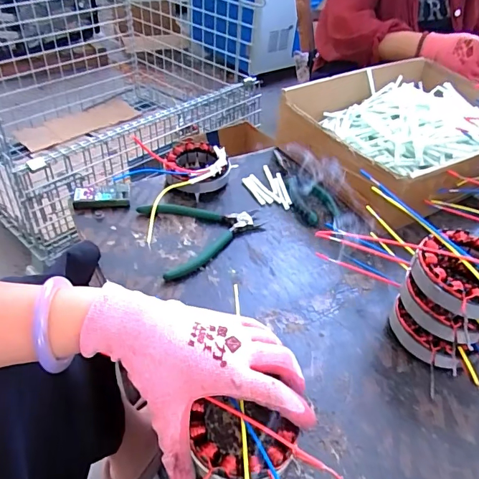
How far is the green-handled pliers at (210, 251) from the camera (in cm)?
50.7
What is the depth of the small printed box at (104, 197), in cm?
53.4
